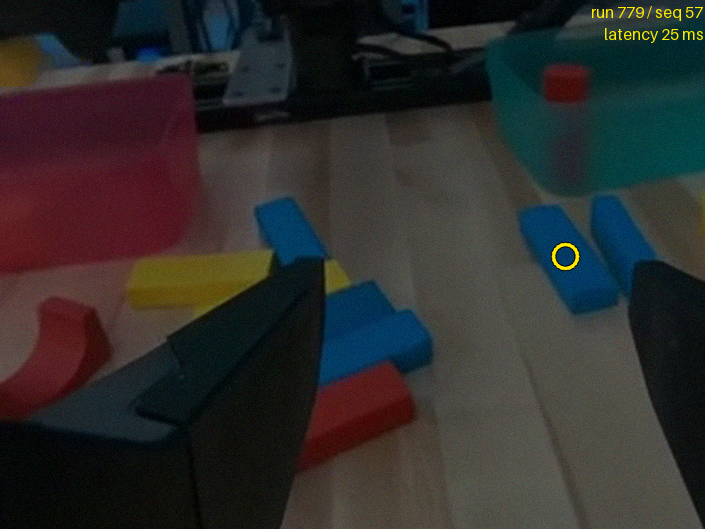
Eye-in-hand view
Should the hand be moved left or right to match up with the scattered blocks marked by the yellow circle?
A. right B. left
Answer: A. right
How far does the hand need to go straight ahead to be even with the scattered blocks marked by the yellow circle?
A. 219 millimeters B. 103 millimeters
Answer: A. 219 millimeters
